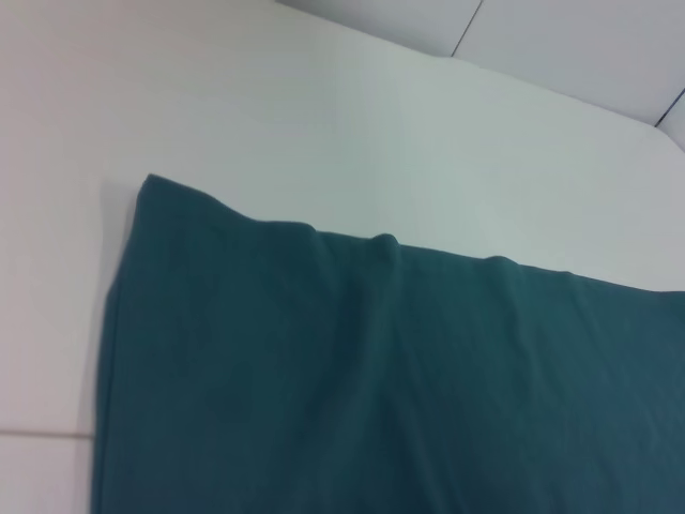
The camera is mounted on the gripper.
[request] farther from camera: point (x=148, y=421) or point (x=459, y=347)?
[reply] point (x=459, y=347)
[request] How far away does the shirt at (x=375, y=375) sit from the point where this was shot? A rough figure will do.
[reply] 38 cm
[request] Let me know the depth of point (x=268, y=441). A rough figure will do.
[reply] 32 cm
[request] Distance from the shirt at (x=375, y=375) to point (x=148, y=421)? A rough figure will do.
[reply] 13 cm
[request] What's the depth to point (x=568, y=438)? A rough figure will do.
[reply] 40 cm
